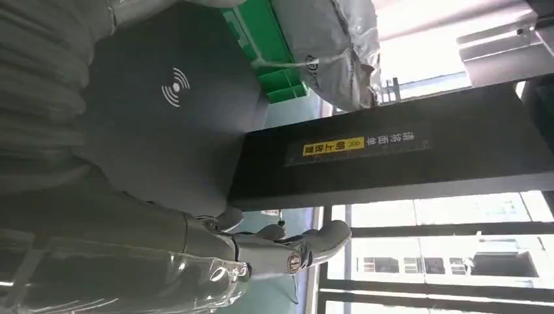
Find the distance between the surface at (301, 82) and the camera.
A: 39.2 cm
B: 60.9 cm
B
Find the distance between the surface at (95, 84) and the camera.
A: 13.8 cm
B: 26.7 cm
B
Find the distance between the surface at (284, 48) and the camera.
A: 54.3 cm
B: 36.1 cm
A
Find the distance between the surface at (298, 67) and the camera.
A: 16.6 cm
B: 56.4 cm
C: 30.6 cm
B
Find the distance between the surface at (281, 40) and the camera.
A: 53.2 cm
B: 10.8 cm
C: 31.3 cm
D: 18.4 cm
A
